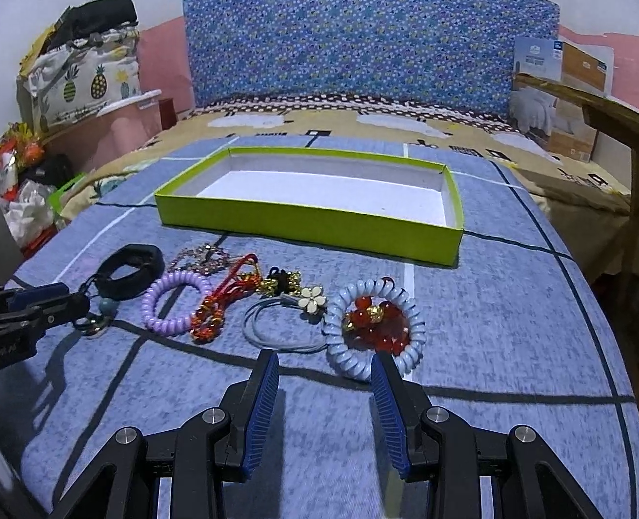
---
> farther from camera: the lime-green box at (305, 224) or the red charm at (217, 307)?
lime-green box
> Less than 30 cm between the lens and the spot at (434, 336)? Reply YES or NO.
YES
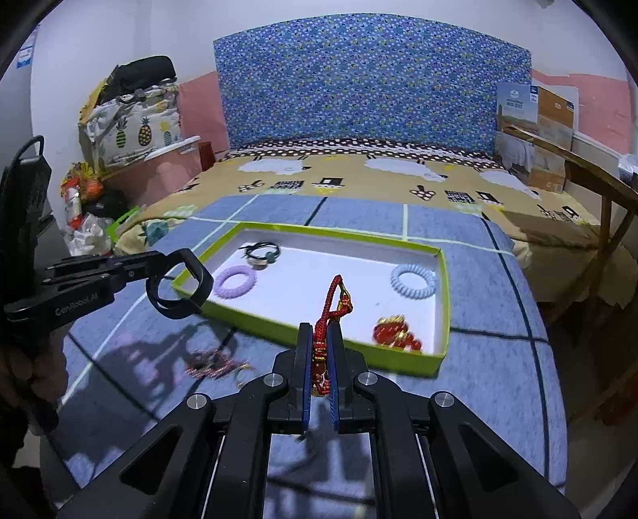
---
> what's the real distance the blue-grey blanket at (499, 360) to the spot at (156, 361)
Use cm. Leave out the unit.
33
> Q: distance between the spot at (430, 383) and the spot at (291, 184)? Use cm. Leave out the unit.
72
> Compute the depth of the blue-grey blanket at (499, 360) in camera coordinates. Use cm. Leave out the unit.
17
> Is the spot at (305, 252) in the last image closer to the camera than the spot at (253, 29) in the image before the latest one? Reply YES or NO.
YES
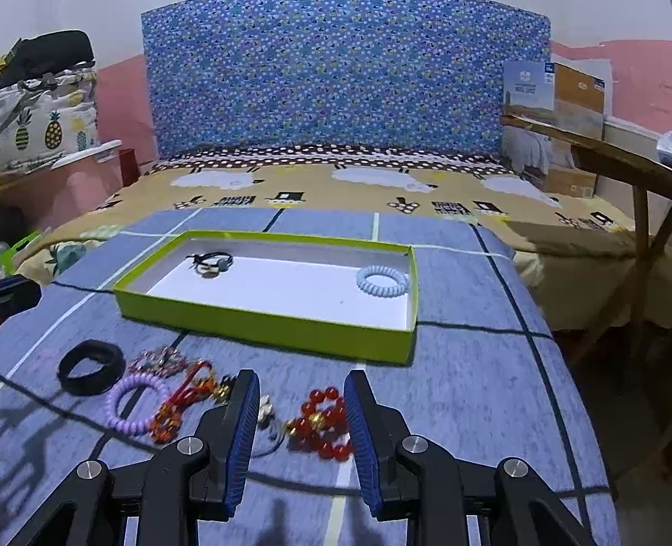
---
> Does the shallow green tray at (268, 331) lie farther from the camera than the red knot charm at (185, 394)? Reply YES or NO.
YES
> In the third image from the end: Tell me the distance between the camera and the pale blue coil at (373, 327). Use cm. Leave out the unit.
16
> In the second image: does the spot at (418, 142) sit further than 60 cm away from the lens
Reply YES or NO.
YES
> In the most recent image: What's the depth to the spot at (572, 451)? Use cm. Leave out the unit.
17
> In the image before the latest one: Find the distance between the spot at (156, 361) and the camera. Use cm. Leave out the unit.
19
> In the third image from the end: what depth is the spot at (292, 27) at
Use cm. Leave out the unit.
114
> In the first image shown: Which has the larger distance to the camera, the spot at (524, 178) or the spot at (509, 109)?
spot at (509, 109)
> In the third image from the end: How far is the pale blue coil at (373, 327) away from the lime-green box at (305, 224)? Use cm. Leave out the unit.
10
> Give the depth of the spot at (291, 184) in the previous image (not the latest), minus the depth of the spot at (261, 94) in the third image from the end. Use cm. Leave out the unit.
-60
